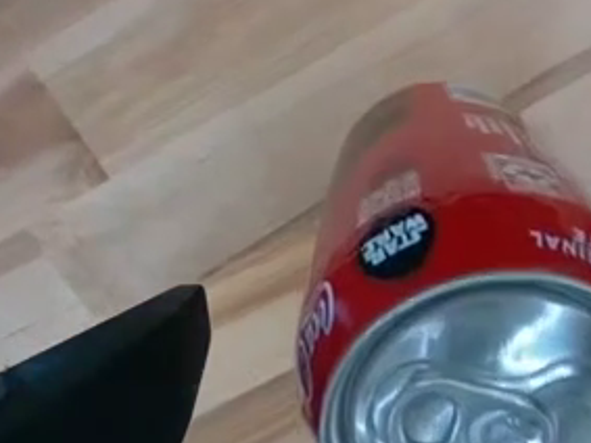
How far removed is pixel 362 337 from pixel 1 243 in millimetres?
179

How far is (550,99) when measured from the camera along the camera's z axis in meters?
0.192

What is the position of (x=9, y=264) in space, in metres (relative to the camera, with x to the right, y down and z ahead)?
(-0.092, 0.014, 0.240)

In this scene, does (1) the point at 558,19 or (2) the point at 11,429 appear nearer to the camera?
(2) the point at 11,429

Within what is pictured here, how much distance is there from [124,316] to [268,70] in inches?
4.73

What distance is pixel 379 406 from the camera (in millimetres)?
93

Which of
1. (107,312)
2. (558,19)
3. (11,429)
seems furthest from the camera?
(107,312)

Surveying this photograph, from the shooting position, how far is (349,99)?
0.662 feet

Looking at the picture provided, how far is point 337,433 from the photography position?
0.096 metres

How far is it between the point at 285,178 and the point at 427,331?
130 millimetres

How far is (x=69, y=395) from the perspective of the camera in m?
0.075

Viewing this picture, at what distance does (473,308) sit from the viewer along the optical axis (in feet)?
0.286

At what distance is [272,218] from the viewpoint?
220mm

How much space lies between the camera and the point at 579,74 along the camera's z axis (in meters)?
0.188

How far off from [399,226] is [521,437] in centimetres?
3.4

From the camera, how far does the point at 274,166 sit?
0.699 feet

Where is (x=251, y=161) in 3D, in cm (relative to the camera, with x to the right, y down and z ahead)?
(-1.3, -1.9, 21.4)

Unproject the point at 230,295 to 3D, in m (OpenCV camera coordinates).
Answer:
(-0.020, 0.024, 0.233)

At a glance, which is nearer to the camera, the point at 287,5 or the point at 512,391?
the point at 512,391

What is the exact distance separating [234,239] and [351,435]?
134mm

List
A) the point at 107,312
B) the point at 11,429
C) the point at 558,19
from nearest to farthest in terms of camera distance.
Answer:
the point at 11,429
the point at 558,19
the point at 107,312
